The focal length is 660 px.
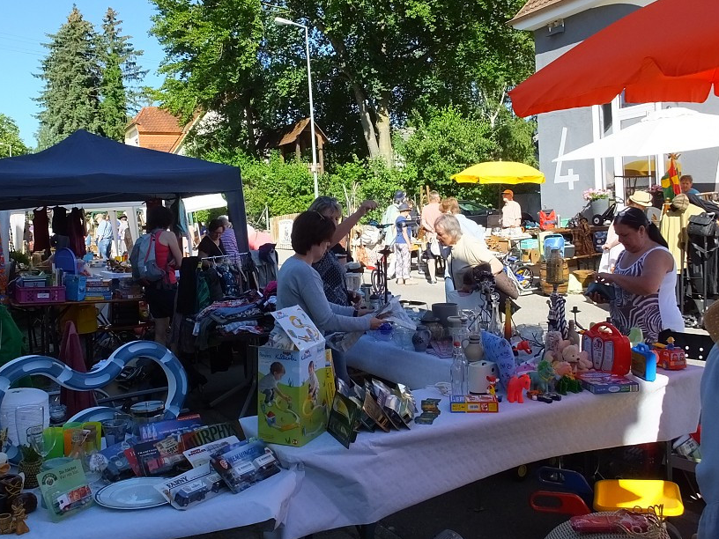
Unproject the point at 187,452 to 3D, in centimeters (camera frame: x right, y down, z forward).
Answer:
(-59, 62, 223)

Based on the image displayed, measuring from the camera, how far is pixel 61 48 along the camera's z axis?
3701cm

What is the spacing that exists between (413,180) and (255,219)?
6.53 meters

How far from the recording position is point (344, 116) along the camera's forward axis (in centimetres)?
2875

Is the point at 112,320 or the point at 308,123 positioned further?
the point at 308,123

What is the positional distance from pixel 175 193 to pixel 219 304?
7.48 ft

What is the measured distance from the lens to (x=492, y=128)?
24.0 metres

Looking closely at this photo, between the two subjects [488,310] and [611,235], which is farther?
[611,235]

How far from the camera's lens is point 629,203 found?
32.3ft

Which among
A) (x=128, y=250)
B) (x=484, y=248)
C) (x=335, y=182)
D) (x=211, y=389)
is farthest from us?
(x=335, y=182)

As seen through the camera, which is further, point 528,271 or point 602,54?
point 528,271

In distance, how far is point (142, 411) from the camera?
2.57m

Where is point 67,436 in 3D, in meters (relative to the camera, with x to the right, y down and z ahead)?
(-1.02, 0.58, 2.26)

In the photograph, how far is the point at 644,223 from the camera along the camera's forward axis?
3.84m

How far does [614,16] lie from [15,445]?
12.1 metres

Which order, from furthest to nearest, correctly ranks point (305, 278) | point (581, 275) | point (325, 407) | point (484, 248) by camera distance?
point (581, 275)
point (484, 248)
point (305, 278)
point (325, 407)

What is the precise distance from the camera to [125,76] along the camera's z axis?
4143 centimetres

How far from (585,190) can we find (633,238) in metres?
9.37

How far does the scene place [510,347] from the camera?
3.09 metres

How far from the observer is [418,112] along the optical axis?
24.6m

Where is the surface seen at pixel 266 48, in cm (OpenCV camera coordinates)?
(-351, -833, 2459)

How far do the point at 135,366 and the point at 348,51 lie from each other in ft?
68.3

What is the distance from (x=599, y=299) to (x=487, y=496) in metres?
1.87
